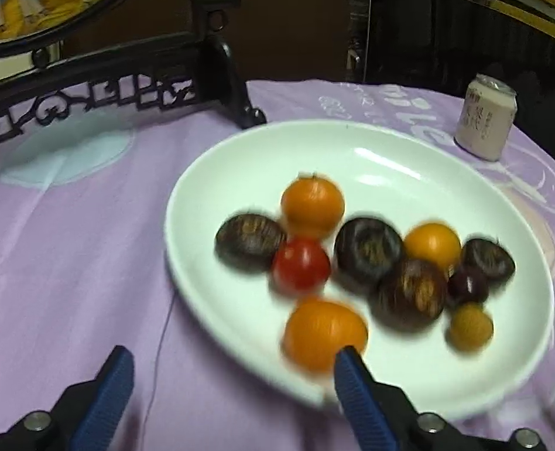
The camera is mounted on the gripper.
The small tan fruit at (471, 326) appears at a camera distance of 16 cm.
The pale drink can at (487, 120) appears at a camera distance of 35 cm.
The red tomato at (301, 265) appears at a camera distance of 18 cm.
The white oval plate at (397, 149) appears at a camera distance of 30 cm.
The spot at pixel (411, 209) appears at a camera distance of 27 cm.
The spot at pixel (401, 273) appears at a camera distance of 18 cm.
